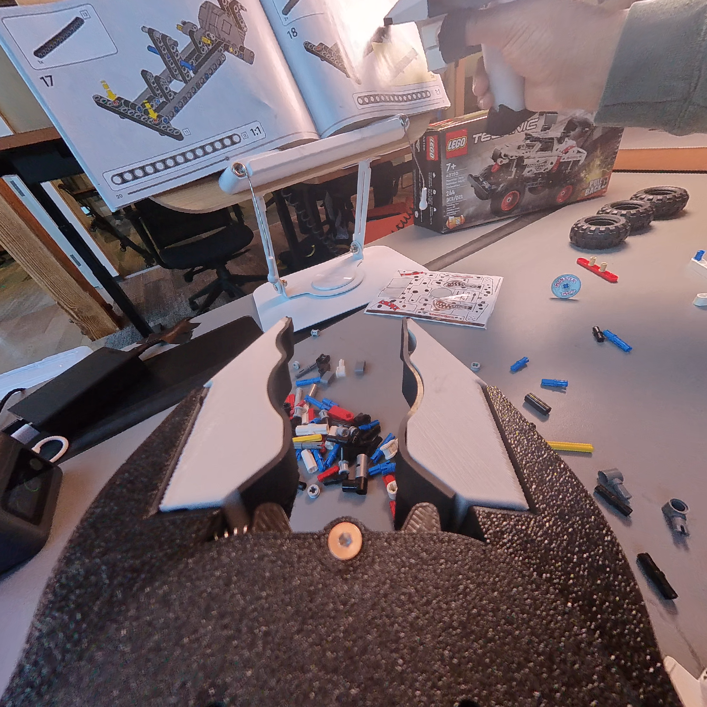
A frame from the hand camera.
the surface at [265, 233] depth estimate (centimeters)	32.8
Distance (the surface at [689, 624], the surface at [699, 373]) (centimeters)	16.3
sensor-to-surface at [699, 373] distance (centimeters)	20.4
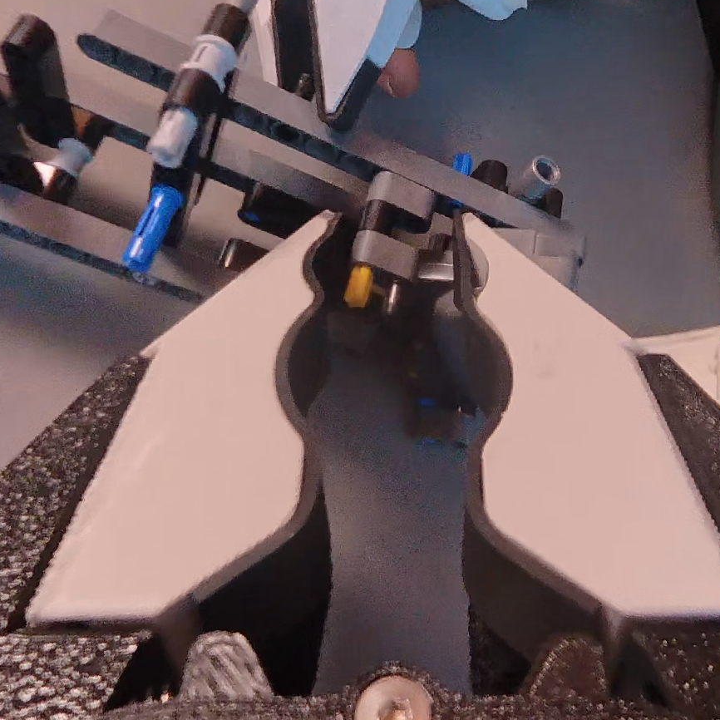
the surface at [443, 60] depth estimate (centimeters)	22.6
Distance (the surface at [443, 60], the surface at [416, 687]) (centimeters)	21.7
sensor-to-surface at [274, 110] distance (centimeters)	13.5
